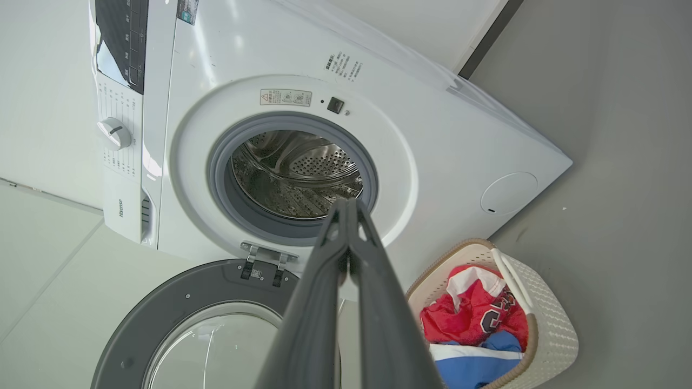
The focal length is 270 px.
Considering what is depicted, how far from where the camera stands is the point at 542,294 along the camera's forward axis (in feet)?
1.378

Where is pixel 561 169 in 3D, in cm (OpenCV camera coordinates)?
(41.8, -4.0, 49.9)

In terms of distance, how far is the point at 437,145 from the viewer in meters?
0.458

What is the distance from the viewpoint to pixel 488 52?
2.934 feet

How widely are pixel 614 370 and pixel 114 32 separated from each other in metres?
0.867

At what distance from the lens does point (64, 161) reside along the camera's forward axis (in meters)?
1.080

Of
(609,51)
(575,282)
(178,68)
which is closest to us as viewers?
(178,68)

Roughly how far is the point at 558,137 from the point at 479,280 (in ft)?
1.164

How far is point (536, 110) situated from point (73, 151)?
1.627 m

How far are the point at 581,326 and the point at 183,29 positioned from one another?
2.462 feet

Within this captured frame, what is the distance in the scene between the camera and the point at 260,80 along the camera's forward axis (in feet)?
1.325

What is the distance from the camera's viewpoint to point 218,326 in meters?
0.527

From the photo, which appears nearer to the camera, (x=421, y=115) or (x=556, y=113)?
(x=421, y=115)

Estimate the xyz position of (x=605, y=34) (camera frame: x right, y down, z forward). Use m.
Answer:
(0.555, -0.329, 0.532)

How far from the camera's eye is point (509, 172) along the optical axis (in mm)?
497

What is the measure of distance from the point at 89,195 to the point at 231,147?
3.976 ft

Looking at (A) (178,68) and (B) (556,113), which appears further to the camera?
(B) (556,113)

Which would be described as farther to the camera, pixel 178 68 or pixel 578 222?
pixel 578 222

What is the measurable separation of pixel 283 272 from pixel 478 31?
951 mm

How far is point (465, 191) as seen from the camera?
52.3 cm

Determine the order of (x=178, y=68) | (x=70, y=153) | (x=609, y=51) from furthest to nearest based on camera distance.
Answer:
1. (x=70, y=153)
2. (x=609, y=51)
3. (x=178, y=68)

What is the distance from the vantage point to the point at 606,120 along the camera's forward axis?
19.10 inches

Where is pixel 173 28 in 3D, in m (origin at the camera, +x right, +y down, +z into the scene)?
(-0.229, -0.220, 0.353)
